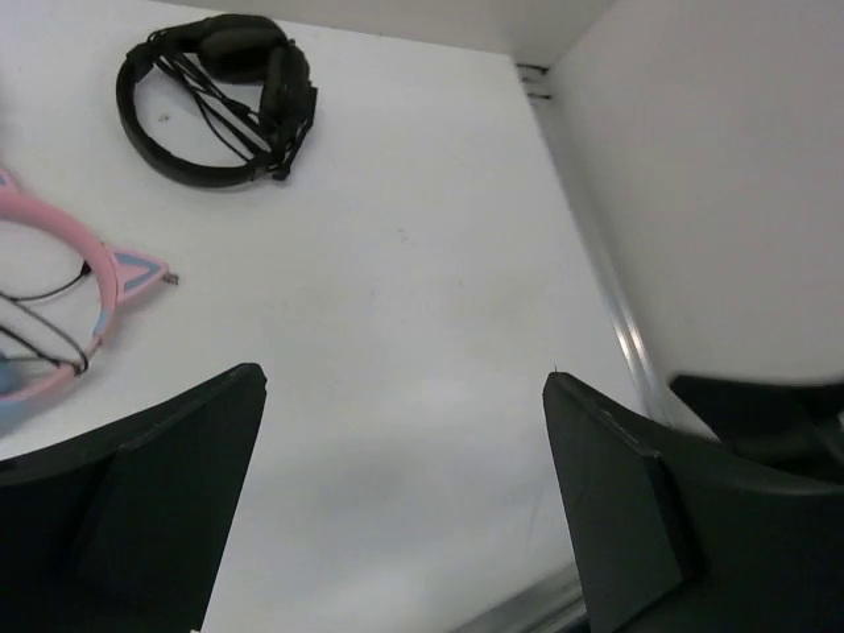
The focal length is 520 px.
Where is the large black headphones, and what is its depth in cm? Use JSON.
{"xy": [241, 49], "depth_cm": 50.3}
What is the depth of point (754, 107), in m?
0.628
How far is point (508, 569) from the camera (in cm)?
53.4
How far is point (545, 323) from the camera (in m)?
0.664
